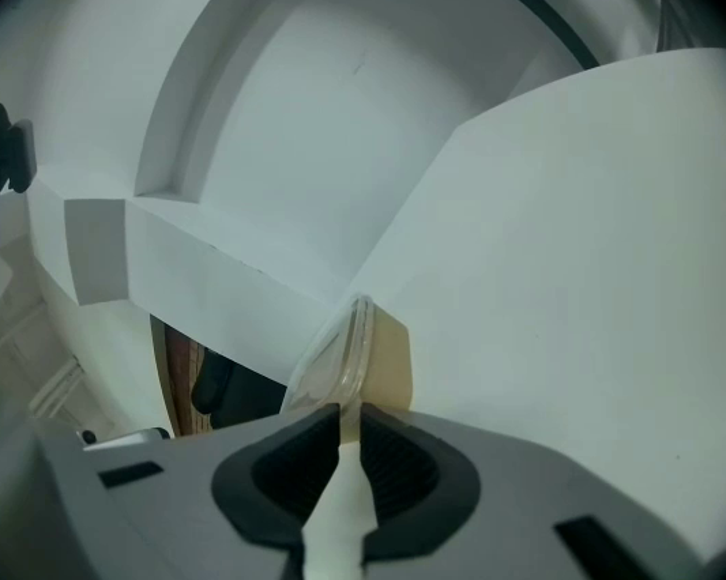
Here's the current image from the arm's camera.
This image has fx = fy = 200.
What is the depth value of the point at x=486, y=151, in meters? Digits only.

0.194

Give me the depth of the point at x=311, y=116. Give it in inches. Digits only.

18.6

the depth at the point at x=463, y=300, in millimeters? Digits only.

133

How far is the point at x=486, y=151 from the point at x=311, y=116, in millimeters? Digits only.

512

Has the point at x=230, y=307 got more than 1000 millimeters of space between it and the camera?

no

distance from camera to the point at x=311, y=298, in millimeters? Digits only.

514

